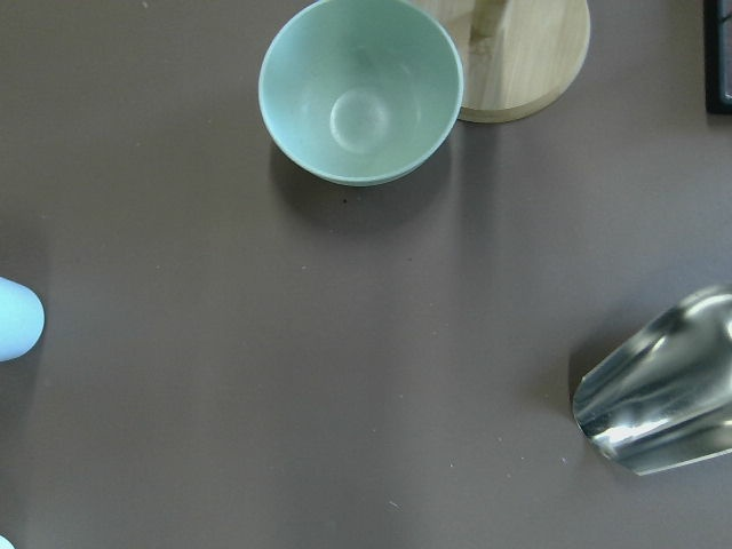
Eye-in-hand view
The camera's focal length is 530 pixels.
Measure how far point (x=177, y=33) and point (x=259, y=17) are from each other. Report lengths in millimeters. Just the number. 67
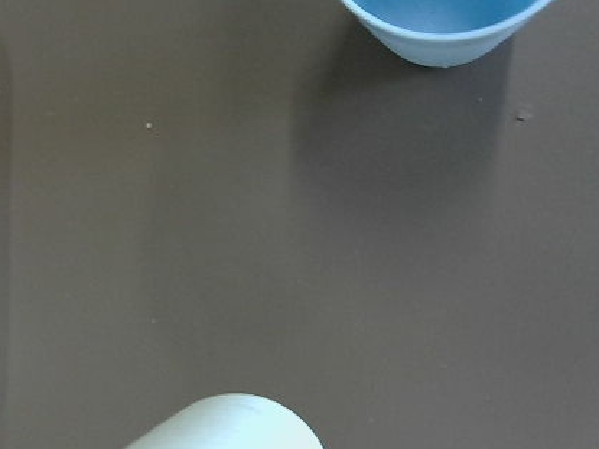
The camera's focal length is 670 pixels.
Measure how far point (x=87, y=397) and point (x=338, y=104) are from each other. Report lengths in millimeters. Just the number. 163
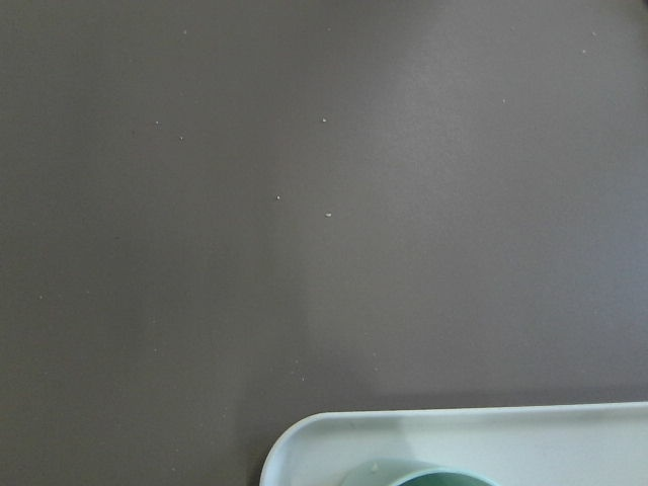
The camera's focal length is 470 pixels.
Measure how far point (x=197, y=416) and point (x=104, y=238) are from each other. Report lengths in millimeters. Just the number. 109
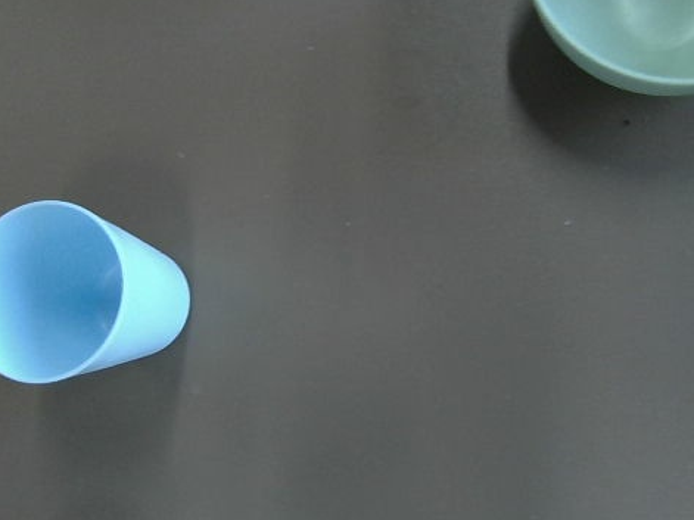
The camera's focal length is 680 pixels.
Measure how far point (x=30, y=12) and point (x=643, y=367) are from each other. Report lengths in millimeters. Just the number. 393
